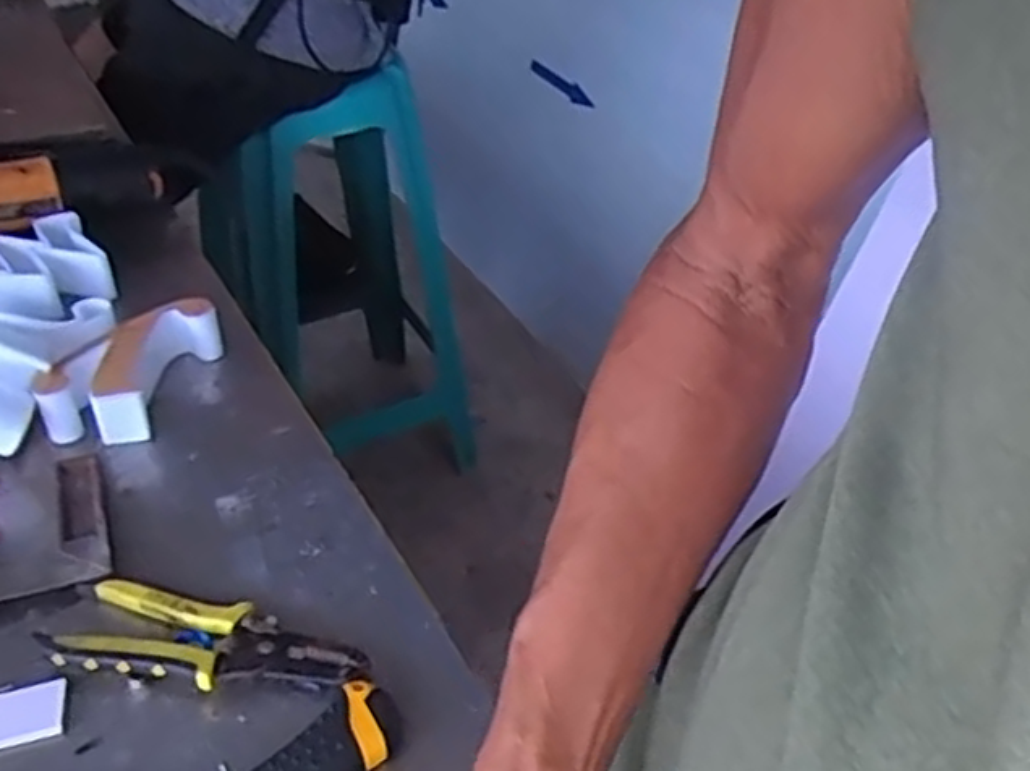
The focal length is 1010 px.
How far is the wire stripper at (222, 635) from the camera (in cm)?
54.7
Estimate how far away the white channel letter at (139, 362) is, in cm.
71.3
